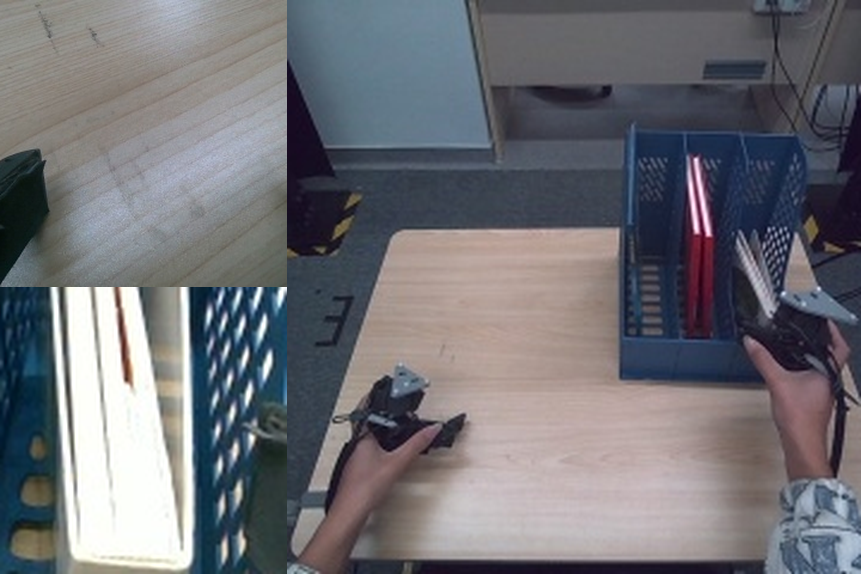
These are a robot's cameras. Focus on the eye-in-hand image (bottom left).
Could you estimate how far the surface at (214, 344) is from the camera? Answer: In camera coordinates, the surface at (214, 344) has a depth of 11 inches.
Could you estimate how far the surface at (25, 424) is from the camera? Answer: In camera coordinates, the surface at (25, 424) has a depth of 11 inches.
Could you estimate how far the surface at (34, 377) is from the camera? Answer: In camera coordinates, the surface at (34, 377) has a depth of 12 inches.
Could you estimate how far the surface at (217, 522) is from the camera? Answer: In camera coordinates, the surface at (217, 522) has a depth of 9 inches.
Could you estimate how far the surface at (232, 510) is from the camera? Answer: In camera coordinates, the surface at (232, 510) has a depth of 8 inches.
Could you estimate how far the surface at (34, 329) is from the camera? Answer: In camera coordinates, the surface at (34, 329) has a depth of 12 inches.
